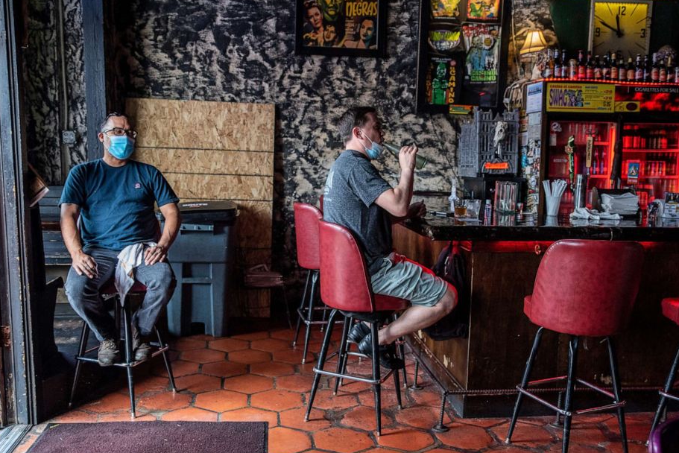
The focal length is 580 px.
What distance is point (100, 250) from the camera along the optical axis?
3394mm

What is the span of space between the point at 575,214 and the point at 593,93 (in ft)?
8.12

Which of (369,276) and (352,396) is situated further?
(352,396)

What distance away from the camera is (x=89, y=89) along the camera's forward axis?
483 centimetres

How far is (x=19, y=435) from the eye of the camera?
2.84 m

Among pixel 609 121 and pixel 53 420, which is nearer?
pixel 53 420

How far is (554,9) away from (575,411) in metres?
4.45

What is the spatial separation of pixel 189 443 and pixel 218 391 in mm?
715

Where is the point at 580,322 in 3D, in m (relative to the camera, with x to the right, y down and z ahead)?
(1.06, 0.42, 2.58)

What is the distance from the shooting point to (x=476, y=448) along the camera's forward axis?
2.83 metres

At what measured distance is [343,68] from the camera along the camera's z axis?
553cm

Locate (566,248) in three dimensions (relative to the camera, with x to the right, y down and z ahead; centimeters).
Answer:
(99, 10, 255)

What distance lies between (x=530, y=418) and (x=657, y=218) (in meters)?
1.53

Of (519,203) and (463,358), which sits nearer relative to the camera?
(463,358)

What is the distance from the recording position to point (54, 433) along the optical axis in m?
2.89

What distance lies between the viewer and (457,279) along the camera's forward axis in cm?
310

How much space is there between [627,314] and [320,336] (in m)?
2.59

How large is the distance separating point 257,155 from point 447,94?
1916 millimetres

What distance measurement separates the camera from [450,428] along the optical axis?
3042 millimetres

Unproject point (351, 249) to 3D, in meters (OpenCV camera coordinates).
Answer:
(0.06, 0.11, 2.79)

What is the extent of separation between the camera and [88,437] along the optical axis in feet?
9.32

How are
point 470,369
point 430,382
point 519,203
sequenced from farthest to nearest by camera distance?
point 519,203, point 430,382, point 470,369

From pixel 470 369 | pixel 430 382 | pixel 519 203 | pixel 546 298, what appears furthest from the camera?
pixel 519 203
